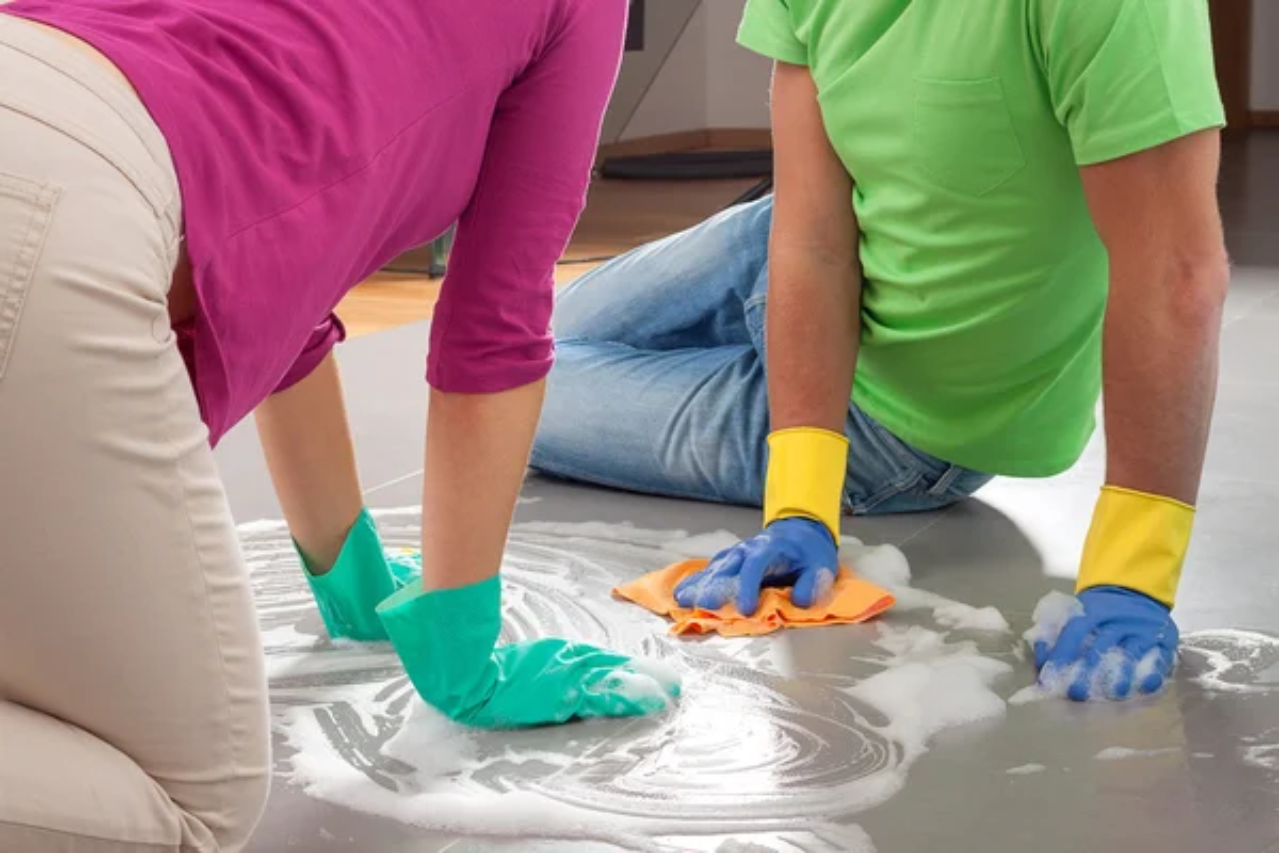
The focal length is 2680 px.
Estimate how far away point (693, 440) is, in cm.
251.9
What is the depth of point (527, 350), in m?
1.840
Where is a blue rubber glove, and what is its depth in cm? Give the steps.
Position in the image: (766, 568)
Opposite edges: (676, 596), (834, 546)
Apparent size = √((834 − 676)² + (596 − 546)²) = 166 px
Actual size ≈ 13.6 cm
Depth = focal length × actual size / apparent size = 2680 × 13.6 / 166 = 219.6 cm
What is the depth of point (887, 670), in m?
2.055
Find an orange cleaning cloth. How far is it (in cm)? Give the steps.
Position in the image: (770, 604)
Opposite edges: (614, 593), (887, 608)
Apparent size = √((887 − 614)² + (608 − 593)²) = 273 px
Actual size ≈ 22.2 cm
Depth = focal length × actual size / apparent size = 2680 × 22.2 / 273 = 217.9 cm
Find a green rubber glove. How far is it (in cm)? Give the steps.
Position in the image: (514, 668)
Opposite edges: (382, 623), (668, 706)
Apparent size = √((668 − 382)² + (706 − 623)²) = 298 px
Actual size ≈ 21.4 cm
Depth = focal length × actual size / apparent size = 2680 × 21.4 / 298 = 192.5 cm
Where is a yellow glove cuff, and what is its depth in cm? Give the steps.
Position in the image: (1137, 544)
Opposite edges: (1077, 589), (1190, 506)
Apparent size = √((1190 − 1077)² + (589 − 506)²) = 140 px
Actual size ≈ 10.9 cm
Depth = focal length × actual size / apparent size = 2680 × 10.9 / 140 = 208.7 cm
